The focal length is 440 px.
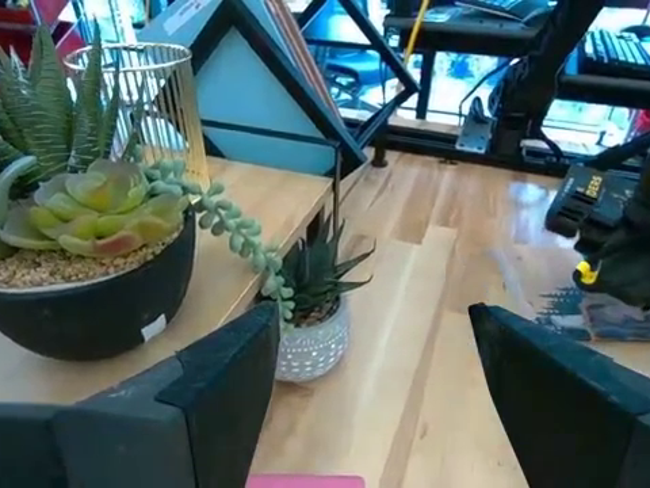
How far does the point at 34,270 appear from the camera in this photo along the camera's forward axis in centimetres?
17.4

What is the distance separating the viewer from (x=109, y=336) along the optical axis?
0.631 ft

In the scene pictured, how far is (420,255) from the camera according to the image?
54.1 centimetres

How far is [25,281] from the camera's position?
0.560 feet

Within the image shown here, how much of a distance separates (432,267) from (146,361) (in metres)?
0.38

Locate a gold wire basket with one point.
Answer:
(141, 95)

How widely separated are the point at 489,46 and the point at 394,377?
0.91 m

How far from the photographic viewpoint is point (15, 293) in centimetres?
16.8

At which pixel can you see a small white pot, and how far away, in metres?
(312, 340), 0.361 metres

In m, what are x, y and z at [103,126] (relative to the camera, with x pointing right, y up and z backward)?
(-0.106, 0.056, -0.213)

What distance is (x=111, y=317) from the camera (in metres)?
0.19

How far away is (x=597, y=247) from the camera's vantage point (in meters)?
0.40

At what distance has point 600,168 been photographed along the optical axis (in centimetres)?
71.0

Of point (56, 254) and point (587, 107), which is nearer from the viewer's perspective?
point (56, 254)

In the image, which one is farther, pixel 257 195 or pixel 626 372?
pixel 257 195

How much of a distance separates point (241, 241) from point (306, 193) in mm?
107

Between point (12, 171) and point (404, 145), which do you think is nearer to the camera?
point (12, 171)

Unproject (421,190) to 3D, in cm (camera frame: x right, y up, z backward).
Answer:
(15.1, 8.3, -67.5)

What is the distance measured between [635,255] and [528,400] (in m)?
0.36
